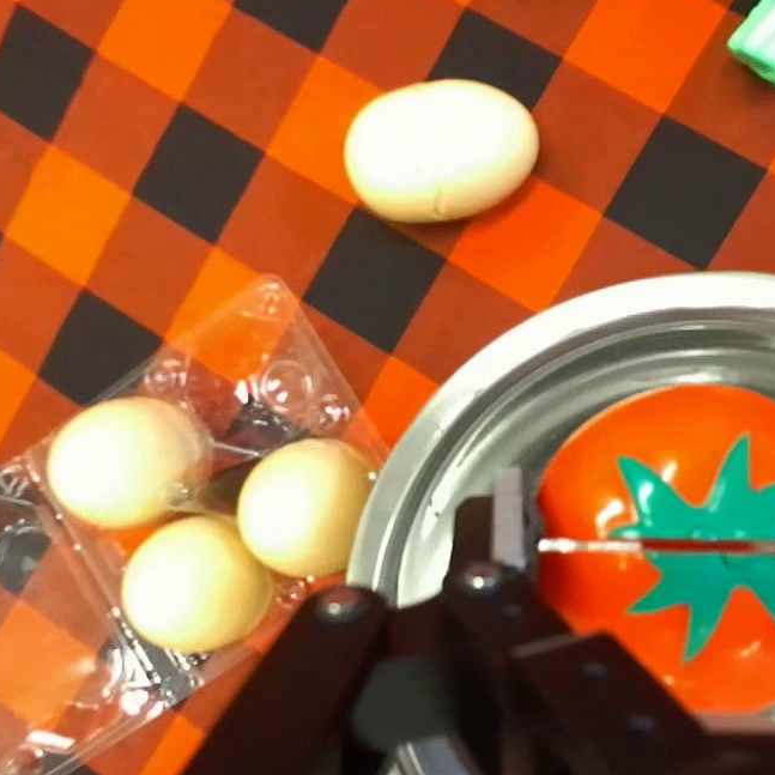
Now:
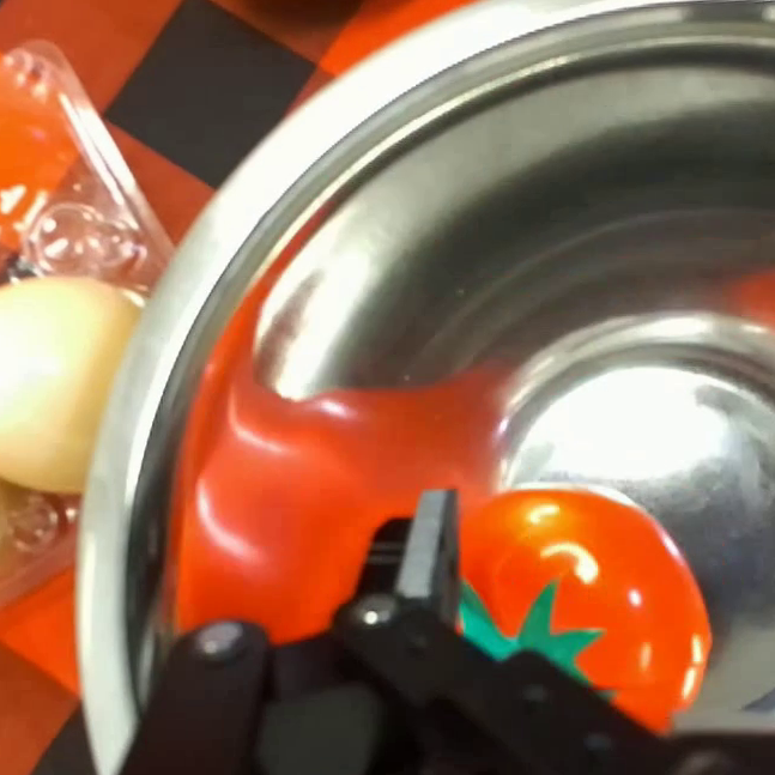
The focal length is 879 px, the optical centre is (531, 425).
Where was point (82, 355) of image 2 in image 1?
[323, 497]
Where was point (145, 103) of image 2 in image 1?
[329, 289]
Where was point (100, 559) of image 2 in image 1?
hidden
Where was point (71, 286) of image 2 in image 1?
[318, 449]
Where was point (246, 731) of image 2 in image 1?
on the gripper
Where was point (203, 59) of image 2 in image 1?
[367, 256]
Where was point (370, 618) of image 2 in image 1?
on the gripper
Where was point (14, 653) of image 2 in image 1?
hidden
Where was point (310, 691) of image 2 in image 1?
on the gripper
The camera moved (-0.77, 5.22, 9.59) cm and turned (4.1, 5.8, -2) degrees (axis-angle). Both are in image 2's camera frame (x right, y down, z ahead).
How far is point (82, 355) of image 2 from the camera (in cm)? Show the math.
In image 1: (323, 497)
Lens distortion: small
With the camera's turn undone = (323, 497) rotated by (-4.1, -5.8, 2) degrees = (221, 555)
Parallax in y = 555 − 355 = 200 px
Pixels from centre = 555 − 425 = 130 px
Depth = (focal length × move down − pixels from centre × move ahead) ÷ parallax = (879 × 5.22 − 130 × 9.59) ÷ 200 = (4588.38 − 1246.7) ÷ 200 = 3341.68 ÷ 200 = 16.7 cm
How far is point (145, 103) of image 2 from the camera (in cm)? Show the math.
In image 1: (329, 289)
Lens distortion: small
With the camera's turn undone = (329, 289) rotated by (-4.1, -5.8, 2) degrees = (239, 341)
Parallax in y = 341 − 103 = 238 px
Pixels from centre = 341 − 425 = -84 px
Depth = (focal length × move down − pixels from centre × move ahead) ÷ parallax = (879 × 5.22 − (-84) × 9.59) ÷ 238 = (4588.38 − (-805.56)) ÷ 238 = 5393.94 ÷ 238 = 22.7 cm
